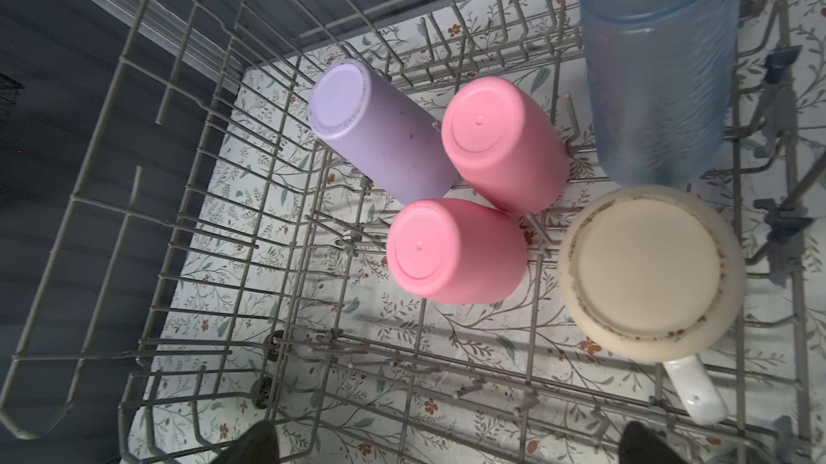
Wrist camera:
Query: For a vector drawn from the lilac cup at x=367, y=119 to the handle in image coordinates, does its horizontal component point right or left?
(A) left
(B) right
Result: B
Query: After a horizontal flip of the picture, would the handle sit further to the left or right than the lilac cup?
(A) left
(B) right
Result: A
